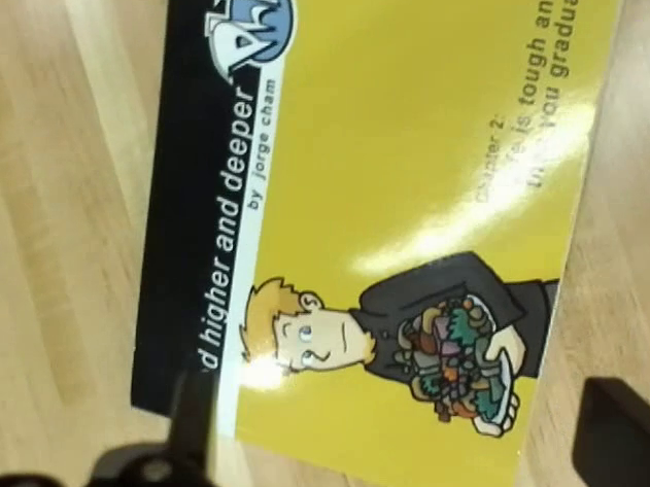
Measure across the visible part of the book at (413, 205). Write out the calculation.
Actual size ≈ 19.0 cm
Edges: (155, 150), (568, 238)
Apparent size = √((568 - 155)² + (238 - 150)²) = 422 px
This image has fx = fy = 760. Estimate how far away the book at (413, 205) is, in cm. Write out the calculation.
Distance = focal length · actual size / apparent size = 760 · 19.0 / 422 = 34.2 cm
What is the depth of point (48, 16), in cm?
39.8
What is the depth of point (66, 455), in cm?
43.5
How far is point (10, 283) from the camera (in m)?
0.436
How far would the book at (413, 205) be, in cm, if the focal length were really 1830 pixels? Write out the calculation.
Distance = focal length · actual size / apparent size = 1830 · 19.0 / 422 = 82.4 cm
